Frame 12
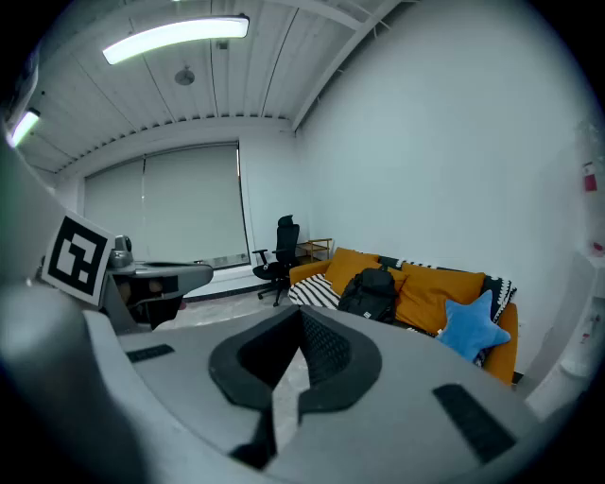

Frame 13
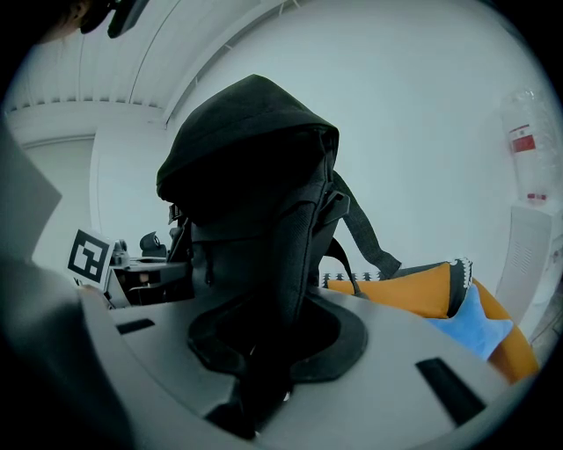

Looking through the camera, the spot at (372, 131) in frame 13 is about 0.4 meters away.
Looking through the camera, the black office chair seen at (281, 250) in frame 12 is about 1.7 meters away.
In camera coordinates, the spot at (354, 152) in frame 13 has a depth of 0.5 meters.
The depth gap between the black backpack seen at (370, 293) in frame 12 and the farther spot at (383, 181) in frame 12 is 0.2 meters.
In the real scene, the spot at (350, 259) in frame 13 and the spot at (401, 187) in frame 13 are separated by 0.4 meters, point to point.
